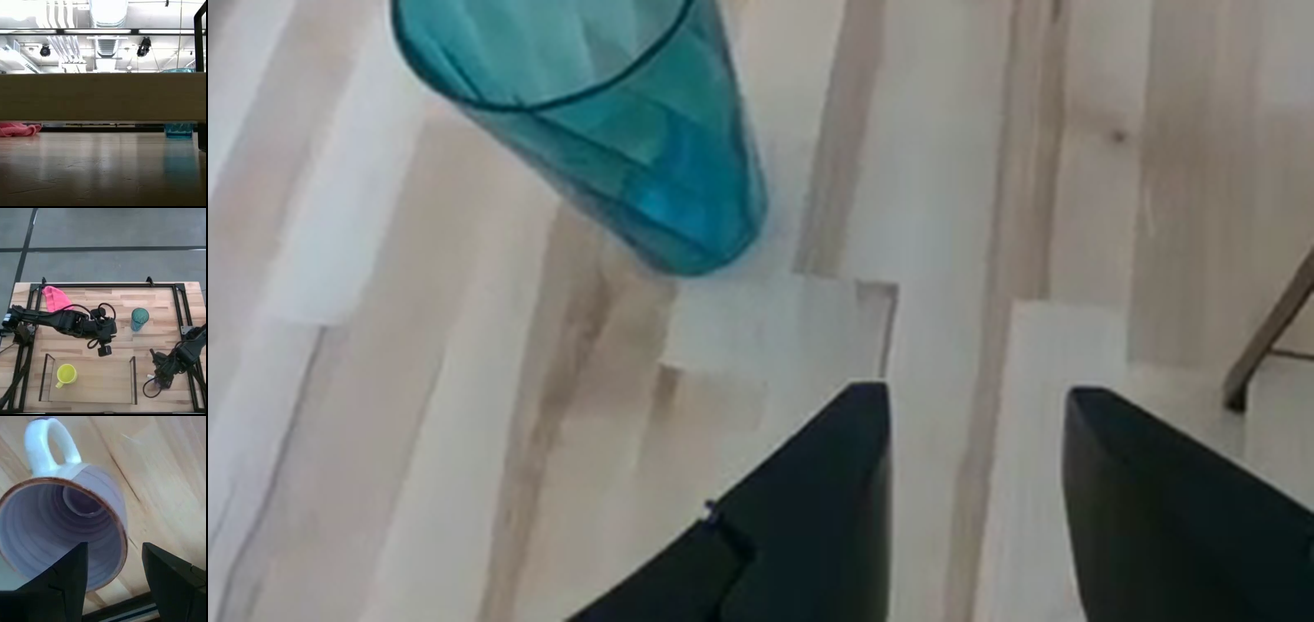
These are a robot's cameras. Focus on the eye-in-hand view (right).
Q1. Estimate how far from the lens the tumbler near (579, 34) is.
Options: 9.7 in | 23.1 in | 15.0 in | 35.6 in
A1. 15.0 in

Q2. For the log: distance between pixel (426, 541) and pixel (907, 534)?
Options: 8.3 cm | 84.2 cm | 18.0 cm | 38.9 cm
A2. 18.0 cm

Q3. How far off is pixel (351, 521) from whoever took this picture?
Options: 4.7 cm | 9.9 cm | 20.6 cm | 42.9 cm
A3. 42.9 cm

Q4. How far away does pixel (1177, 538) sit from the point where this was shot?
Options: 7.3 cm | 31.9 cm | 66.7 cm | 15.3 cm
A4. 7.3 cm

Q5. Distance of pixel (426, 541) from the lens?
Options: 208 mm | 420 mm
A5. 420 mm

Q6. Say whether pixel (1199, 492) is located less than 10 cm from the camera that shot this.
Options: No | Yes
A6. Yes

